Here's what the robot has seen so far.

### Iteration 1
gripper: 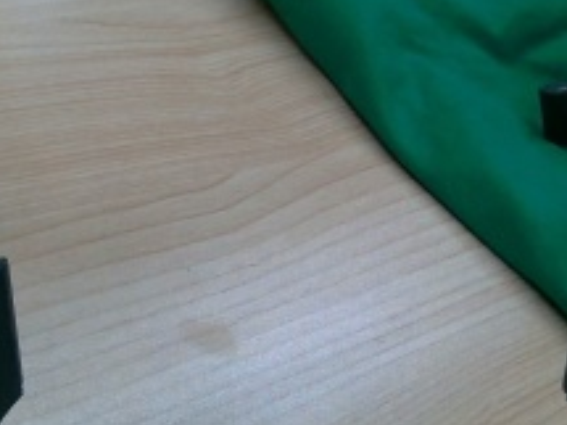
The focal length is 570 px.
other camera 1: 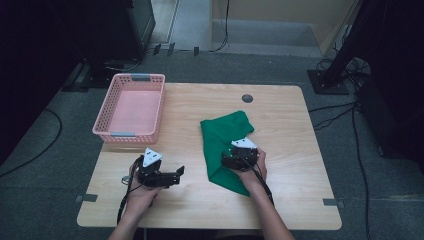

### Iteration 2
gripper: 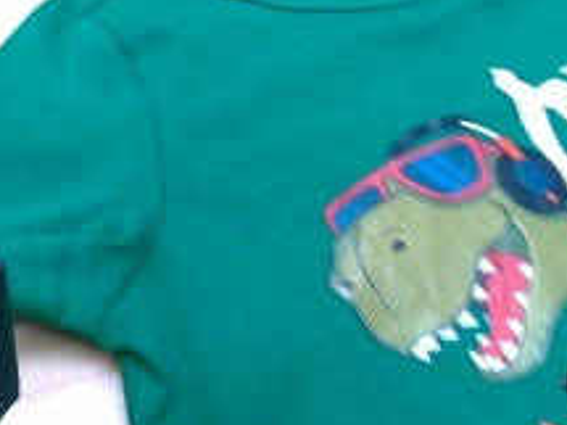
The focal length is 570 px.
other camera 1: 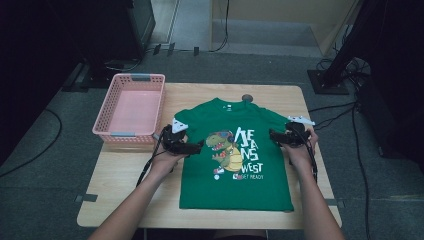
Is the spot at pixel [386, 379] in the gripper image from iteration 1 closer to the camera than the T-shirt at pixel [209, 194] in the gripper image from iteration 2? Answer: Yes
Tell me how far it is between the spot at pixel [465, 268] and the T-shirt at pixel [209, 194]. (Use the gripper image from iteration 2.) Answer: 3.4 in
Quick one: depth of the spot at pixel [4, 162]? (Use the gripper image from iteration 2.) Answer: 7.1 in
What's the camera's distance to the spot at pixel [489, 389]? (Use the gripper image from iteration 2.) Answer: 6.4 in
